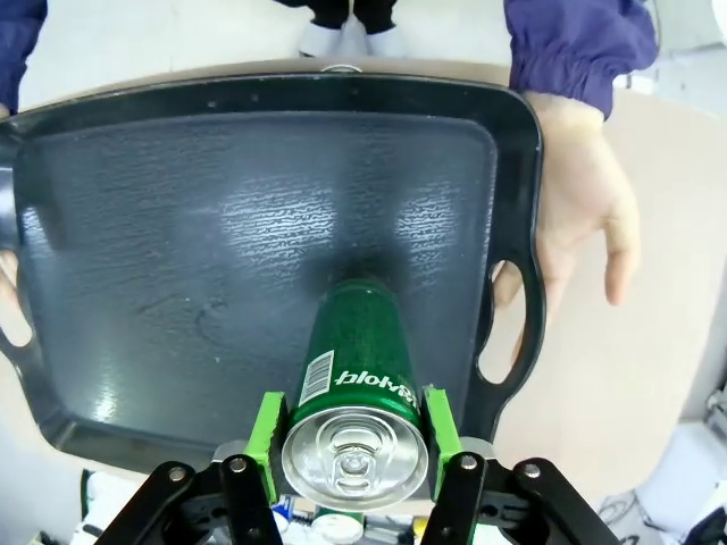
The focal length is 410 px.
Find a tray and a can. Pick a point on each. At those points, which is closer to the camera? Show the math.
Tray: at (193, 212), depth ≈ 28.5 cm
Can: at (354, 449), depth ≈ 11.7 cm
Depths: 11.7 < 28.5
Closer to the camera: can
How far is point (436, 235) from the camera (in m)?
0.28
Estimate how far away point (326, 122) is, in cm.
26.5
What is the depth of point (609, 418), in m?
0.49
